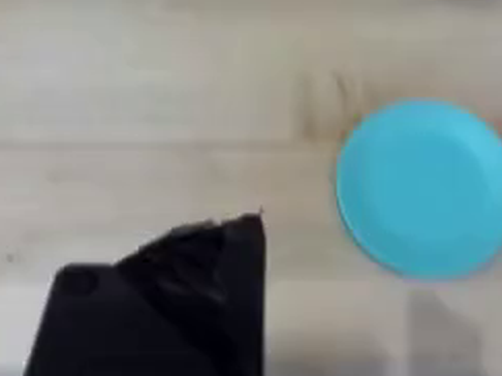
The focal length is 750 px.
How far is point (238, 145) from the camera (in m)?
0.476
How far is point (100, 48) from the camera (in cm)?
48.8
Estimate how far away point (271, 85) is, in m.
0.488
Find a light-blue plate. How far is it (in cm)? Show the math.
Location: (424, 170)
Edges: (427, 100), (427, 277)
Size in pixels = 277 - 100 = 177 px
Real size ~ 11.4 cm
Depth = focal length * real size / size in pixels = 750 * 11.4 / 177 = 48.3 cm
